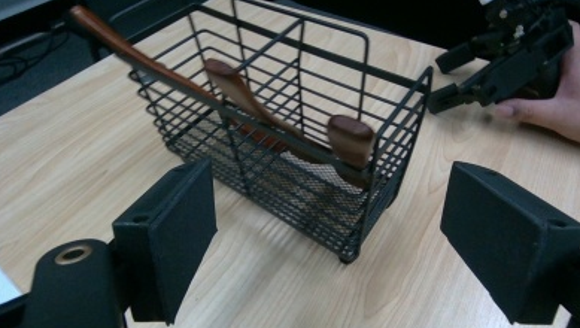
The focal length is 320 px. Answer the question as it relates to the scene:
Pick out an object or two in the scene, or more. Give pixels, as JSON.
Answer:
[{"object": "black wire basket", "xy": [282, 133]}]

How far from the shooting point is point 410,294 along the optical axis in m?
0.232

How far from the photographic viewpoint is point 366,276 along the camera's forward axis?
0.243m

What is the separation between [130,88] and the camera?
419 mm

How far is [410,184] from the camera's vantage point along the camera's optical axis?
0.974 feet

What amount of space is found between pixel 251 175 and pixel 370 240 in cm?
12.6

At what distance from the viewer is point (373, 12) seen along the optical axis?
4.677 feet

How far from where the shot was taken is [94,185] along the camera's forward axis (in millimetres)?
318

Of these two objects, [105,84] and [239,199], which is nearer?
[239,199]

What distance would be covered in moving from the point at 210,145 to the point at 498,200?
29.4 centimetres

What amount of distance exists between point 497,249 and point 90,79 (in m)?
0.498

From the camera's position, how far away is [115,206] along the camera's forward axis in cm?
30.1

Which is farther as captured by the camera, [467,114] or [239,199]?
[467,114]

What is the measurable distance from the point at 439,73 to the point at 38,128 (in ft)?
1.592

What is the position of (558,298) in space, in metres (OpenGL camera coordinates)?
(0.058, -0.029, -0.067)

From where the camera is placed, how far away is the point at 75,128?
374 millimetres

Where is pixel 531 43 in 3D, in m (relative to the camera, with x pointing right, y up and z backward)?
(0.212, 0.105, -0.276)

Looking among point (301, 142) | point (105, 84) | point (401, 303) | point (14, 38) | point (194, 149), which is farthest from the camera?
point (14, 38)
